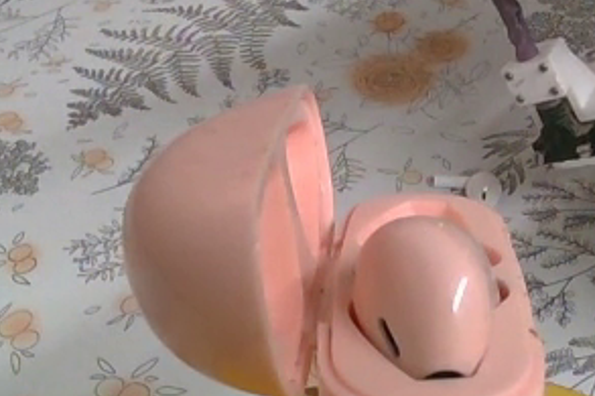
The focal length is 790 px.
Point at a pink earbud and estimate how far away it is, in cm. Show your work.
Location: (423, 285)
Opposite edges: (425, 218), (425, 378)
Apparent size = 378 - 218 = 160 px
Actual size ≈ 1.4 cm
Depth = focal length · actual size / apparent size = 790 · 1.4 / 160 = 6.9 cm
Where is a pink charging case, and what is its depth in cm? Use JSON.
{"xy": [242, 265], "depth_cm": 6.0}
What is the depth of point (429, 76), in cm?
42.7
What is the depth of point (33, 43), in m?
0.445
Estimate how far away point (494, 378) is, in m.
0.064
